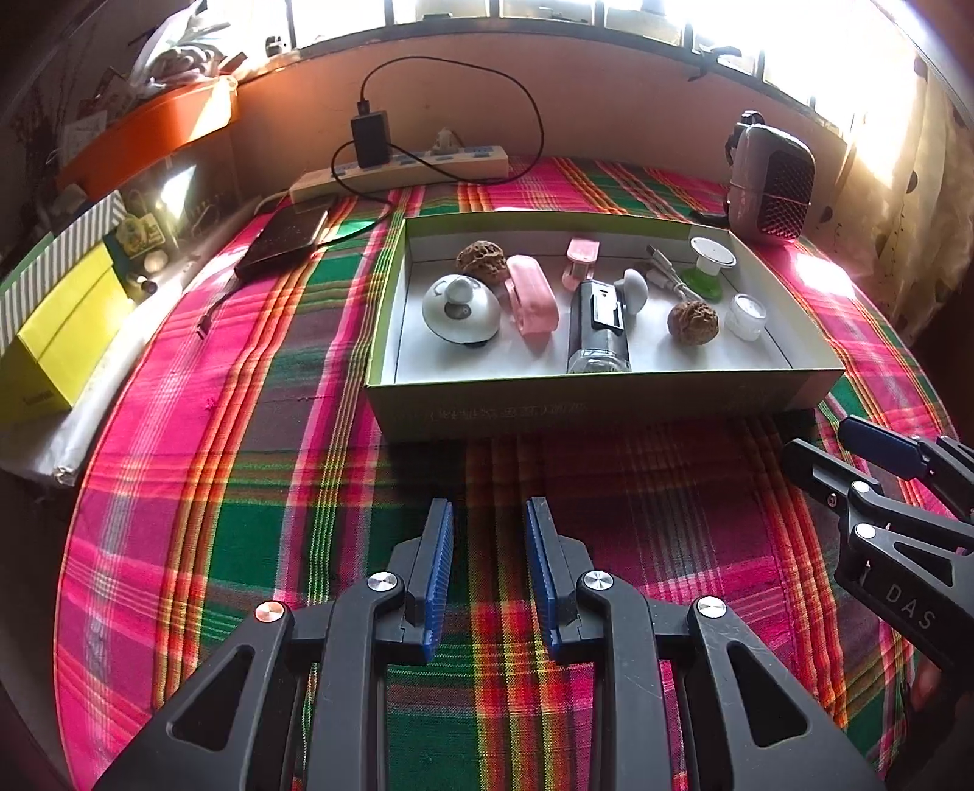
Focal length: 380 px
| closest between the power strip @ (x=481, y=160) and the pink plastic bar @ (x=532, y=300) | pink plastic bar |
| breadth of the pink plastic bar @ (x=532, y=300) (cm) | 2.1 |
